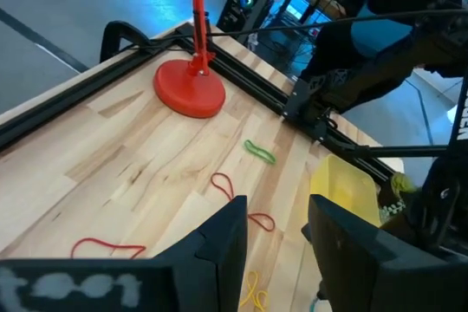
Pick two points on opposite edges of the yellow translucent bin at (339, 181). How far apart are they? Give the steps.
Actual span ≈ 14.3 cm
Opposite edges: (316, 171), (376, 201)
Apparent span = √((376 − 316)² + (201 − 171)²) = 67 px
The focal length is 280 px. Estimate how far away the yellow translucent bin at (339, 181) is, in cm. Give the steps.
Depth = focal length × actual span / apparent span = 280 × 14.3 / 67 = 59.8 cm
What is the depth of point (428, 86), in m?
4.971
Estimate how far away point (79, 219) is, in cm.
35.2
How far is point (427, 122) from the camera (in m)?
3.828
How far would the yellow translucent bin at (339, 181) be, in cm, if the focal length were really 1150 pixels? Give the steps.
Depth = focal length × actual span / apparent span = 1150 × 14.3 / 67 = 245.4 cm
